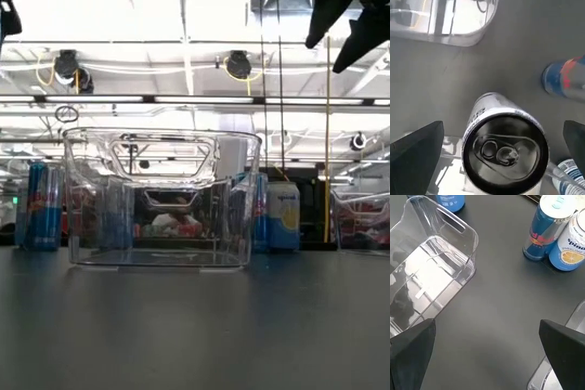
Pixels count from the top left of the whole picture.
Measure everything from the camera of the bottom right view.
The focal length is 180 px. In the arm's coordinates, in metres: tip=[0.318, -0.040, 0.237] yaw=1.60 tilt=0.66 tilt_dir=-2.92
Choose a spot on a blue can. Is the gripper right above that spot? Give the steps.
Blue can: at (544, 230)
Going straight down, the gripper lands at: (495, 338)
Offset right in the picture ~ 0.085 m
Offset up in the picture ~ 0.165 m
Picture right, in the arm's axes = (cos(yaw), sin(yaw)) = (cos(1.60), sin(1.60)) = (-0.029, 1.000)
Picture up, in the arm's axes = (-sin(yaw), cos(yaw)) = (-1.000, -0.029)
Move = offset right * picture right + offset up * picture up = 0.085 * (-0.029, 1.000) + 0.165 * (-1.000, -0.029) = (-0.167, 0.080) m
New position = tip + move = (0.318, -0.040) + (-0.167, 0.080) = (0.151, 0.040) m
Length of the move = sqrt((-0.167)**2 + 0.080**2) = 0.185 m
Lined up (within 0.02 m)? 0.185 >= 0.02, so no
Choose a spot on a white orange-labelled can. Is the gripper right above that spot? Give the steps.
White orange-labelled can: at (581, 239)
Going straight down, the gripper lands at: (495, 338)
Offset right in the picture ~ 0.136 m
Offset up in the picture ~ 0.141 m
Picture right, in the arm's axes = (cos(yaw), sin(yaw)) = (cos(1.60), sin(1.60)) = (-0.029, 1.000)
Picture up, in the arm's axes = (-sin(yaw), cos(yaw)) = (-1.000, -0.029)
Move = offset right * picture right + offset up * picture up = 0.136 * (-0.029, 1.000) + 0.141 * (-1.000, -0.029) = (-0.145, 0.132) m
New position = tip + move = (0.318, -0.040) + (-0.145, 0.132) = (0.173, 0.092) m
Length of the move = sqrt((-0.145)**2 + 0.132**2) = 0.196 m
Lined up (within 0.02 m)? 0.196 >= 0.02, so no
